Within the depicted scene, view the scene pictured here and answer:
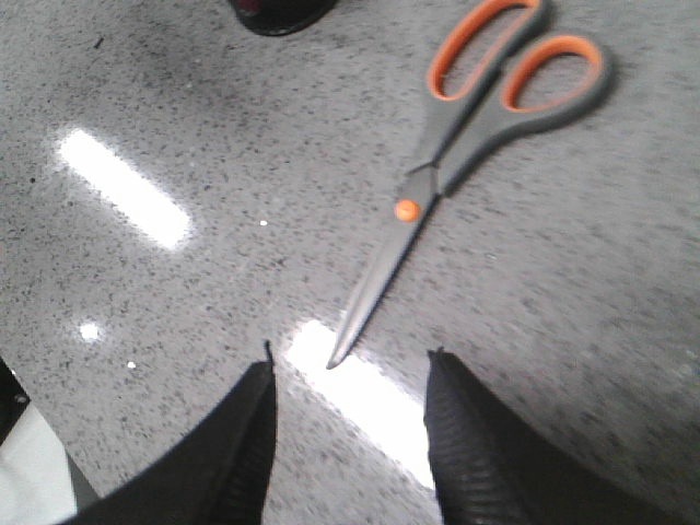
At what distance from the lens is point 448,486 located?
0.098 m

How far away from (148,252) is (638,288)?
245 millimetres

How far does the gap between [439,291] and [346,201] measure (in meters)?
0.066

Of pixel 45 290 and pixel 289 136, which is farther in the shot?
pixel 45 290

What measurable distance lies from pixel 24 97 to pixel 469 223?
0.339m

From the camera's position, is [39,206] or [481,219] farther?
[39,206]

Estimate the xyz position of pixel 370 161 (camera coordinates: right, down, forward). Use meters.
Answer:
(0.008, -0.045, 0.267)

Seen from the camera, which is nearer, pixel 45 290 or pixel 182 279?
pixel 182 279

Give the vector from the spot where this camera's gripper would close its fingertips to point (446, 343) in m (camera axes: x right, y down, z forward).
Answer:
(0.039, 0.008, 0.110)

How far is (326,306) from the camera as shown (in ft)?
0.827

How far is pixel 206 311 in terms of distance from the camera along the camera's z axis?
0.907 feet

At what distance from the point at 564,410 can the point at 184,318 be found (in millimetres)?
186

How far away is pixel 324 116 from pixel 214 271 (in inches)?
3.96

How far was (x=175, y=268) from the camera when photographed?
0.292 meters

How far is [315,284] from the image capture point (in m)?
0.258

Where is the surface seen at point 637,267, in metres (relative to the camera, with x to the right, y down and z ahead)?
(0.110, 0.006, 0.210)

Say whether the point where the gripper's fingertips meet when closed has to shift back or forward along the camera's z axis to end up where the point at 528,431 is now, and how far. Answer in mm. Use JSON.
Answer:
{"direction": "back", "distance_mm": 34}

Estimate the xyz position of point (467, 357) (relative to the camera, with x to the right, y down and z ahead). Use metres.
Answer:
(0.047, 0.044, 0.223)

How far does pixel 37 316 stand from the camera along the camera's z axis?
319 mm

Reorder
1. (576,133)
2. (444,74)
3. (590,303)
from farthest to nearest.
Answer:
(444,74) → (576,133) → (590,303)

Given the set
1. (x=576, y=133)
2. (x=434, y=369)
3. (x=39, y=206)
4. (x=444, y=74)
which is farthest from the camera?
(x=39, y=206)

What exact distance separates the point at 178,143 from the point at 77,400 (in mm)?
153

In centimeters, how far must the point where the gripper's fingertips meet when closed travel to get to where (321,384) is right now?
12.9

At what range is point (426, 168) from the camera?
247 millimetres

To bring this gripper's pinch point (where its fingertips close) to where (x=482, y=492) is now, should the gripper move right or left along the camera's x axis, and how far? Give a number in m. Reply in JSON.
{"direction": "right", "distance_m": 0.018}

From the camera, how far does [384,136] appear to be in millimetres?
268

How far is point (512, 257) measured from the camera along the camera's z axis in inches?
8.97
